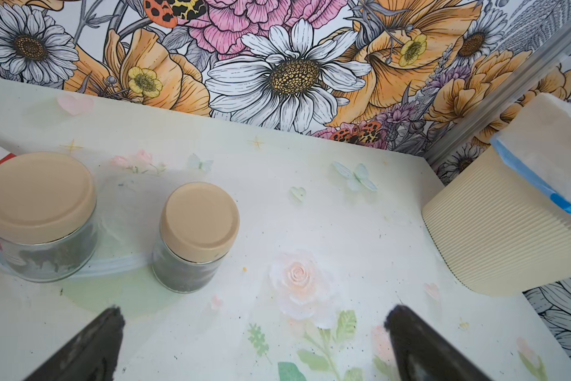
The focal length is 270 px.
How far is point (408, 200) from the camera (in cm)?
66.1
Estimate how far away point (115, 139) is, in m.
0.444
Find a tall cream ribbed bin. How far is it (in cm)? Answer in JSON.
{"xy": [510, 243], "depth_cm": 46.9}
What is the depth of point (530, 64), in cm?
66.3
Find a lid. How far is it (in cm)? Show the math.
Position in the image: (38, 199)
Edges: (30, 153), (44, 242)
Size in pixels = √((44 - 30)² + (242 - 153)²) = 90 px
Actual size ≈ 8.1 cm
Depth = focal length · actual size / size in pixels = 270 · 8.1 / 90 = 24.3 cm
